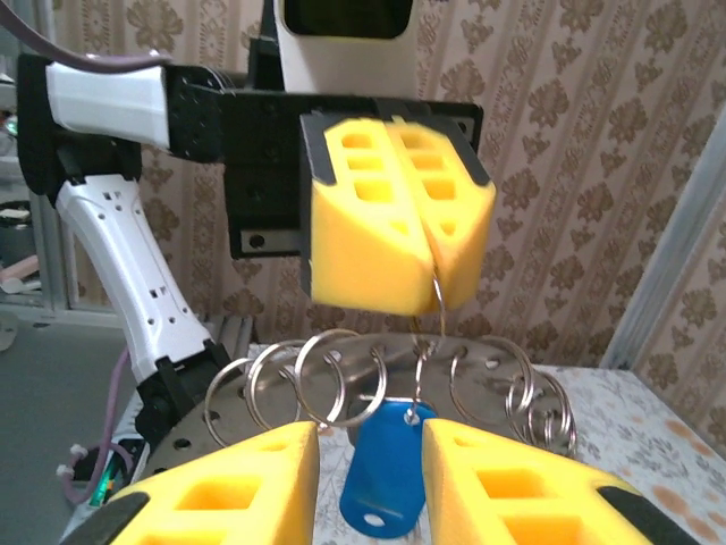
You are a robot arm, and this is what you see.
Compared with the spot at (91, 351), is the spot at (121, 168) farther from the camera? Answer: no
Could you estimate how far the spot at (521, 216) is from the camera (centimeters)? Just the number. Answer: 74.7
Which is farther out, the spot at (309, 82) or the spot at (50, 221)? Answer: spot at (50, 221)
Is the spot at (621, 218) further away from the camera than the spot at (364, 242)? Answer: yes
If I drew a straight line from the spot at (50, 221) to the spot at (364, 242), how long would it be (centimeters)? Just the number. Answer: 69.2
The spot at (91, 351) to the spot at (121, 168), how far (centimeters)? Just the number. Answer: 32.6
